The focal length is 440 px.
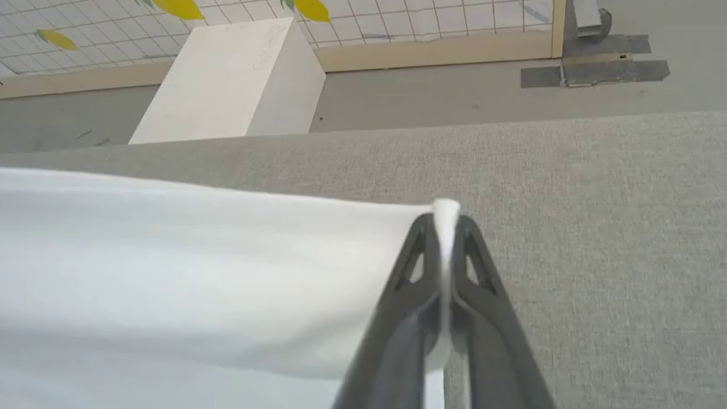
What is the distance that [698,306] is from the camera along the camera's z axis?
19.2 cm

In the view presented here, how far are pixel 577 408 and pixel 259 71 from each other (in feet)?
2.331

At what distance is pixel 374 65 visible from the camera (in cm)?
87.9

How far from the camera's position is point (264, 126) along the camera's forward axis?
735mm

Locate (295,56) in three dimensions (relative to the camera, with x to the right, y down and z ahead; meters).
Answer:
(-0.123, -0.275, 0.824)

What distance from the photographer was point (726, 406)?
0.169m

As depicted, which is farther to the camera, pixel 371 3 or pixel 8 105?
pixel 8 105

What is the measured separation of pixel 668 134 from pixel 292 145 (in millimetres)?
268

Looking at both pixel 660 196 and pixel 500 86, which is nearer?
pixel 660 196

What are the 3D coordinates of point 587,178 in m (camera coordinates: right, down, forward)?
(0.136, -0.015, 0.248)

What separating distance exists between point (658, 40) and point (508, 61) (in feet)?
0.879

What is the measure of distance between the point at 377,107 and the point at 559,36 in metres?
0.357

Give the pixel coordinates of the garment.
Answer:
(129, 268)

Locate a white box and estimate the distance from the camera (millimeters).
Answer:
[235,83], 768 millimeters

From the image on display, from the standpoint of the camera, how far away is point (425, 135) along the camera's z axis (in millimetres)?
317

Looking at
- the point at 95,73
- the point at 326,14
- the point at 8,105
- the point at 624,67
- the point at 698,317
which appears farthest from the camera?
the point at 8,105

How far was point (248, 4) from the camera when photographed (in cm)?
81.2

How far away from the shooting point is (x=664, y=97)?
2.111 ft

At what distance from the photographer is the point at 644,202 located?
0.748 feet
